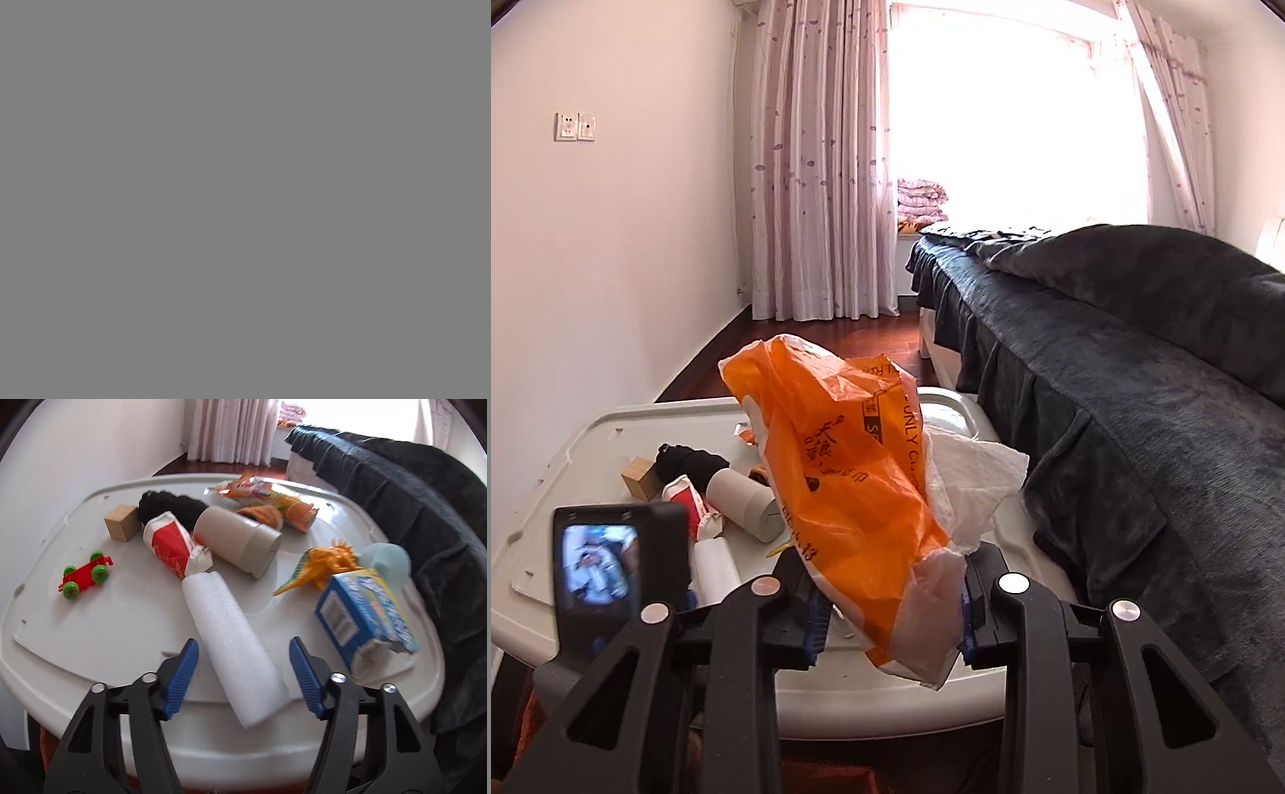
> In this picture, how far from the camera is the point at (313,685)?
7.5 centimetres
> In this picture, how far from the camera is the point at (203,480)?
30.6 centimetres
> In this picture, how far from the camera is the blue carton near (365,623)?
10.3 centimetres
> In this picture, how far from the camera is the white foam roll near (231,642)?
11.8 centimetres
